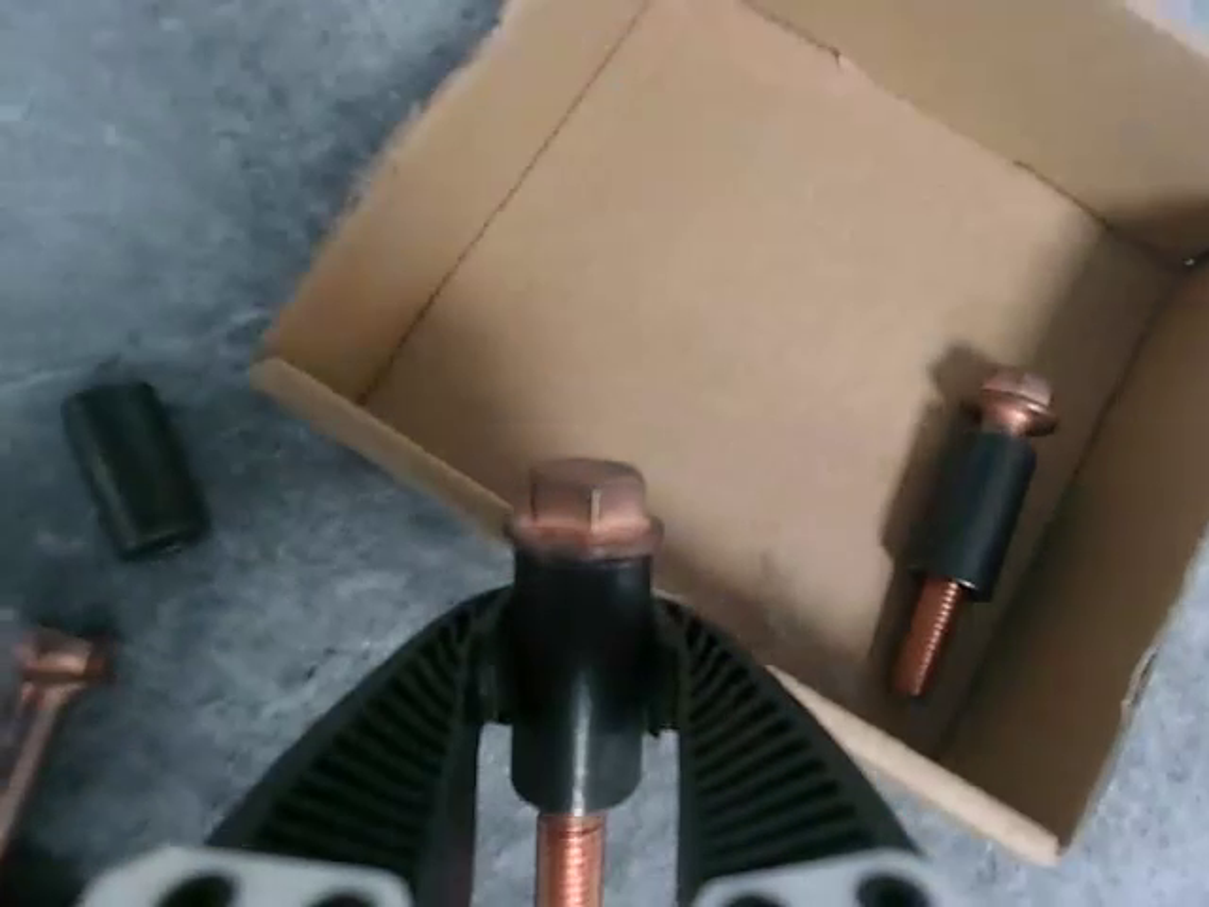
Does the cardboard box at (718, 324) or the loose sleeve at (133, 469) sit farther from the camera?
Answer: cardboard box
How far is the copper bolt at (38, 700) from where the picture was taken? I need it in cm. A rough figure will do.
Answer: 17
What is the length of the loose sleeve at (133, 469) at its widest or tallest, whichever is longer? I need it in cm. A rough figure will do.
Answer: 4
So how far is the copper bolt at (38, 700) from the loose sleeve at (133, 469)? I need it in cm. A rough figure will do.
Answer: 5
